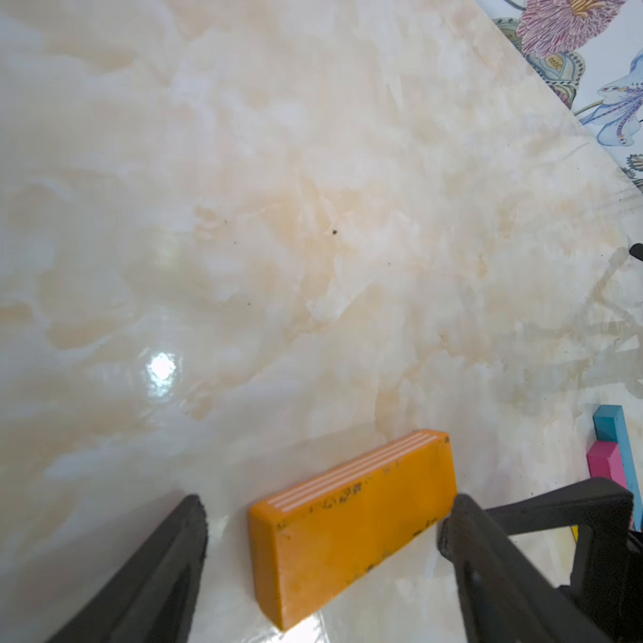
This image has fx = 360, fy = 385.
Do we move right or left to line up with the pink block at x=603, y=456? right
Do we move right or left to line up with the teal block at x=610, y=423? right
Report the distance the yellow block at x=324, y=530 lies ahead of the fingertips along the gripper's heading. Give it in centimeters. 0.6 cm
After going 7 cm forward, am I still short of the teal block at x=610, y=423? yes
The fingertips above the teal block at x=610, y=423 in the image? no
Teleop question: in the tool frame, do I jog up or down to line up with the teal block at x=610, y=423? down
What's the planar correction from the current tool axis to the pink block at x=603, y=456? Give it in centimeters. 20.8 cm to the right and 12.6 cm down
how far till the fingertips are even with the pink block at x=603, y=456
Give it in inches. 5.3 in
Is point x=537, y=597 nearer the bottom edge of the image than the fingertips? yes
